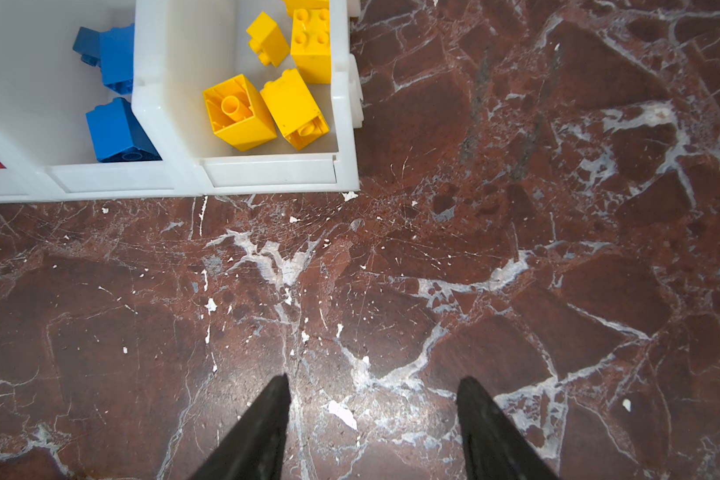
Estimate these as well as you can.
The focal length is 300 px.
**Question:** Break down the path from the hand to the blue plastic lego brick at (118, 137) into its three gripper-frame parts. Report lengths in inches.
**Answer:** Left: 7.7 inches; up: 1.5 inches; forward: 6.5 inches

**Question:** Before approaching the small blue brick at (86, 44), how far must I move horizontally and vertically to be lined up? Report lengths in inches.
**Answer:** Left: 9.0 inches; up: 3.9 inches

**Question:** For the yellow brick at (285, 93), what's the left/right correction for the gripper? Report lengths in inches.
**Answer:** Left: 2.5 inches

**Question:** In the robot's wrist image, does the tool tip move up or down to aim at the yellow brick at (285, 93)?
**Answer:** Up

**Question:** How far must I push the gripper forward so the fingertips line up with the yellow brick at (285, 93)? Report lengths in inches.
**Answer:** 6.6 inches

**Question:** How far is the small blue brick at (86, 44) in front of your fingers, counting only the gripper's forward direction? Report lengths in inches.
**Answer:** 8.0 inches

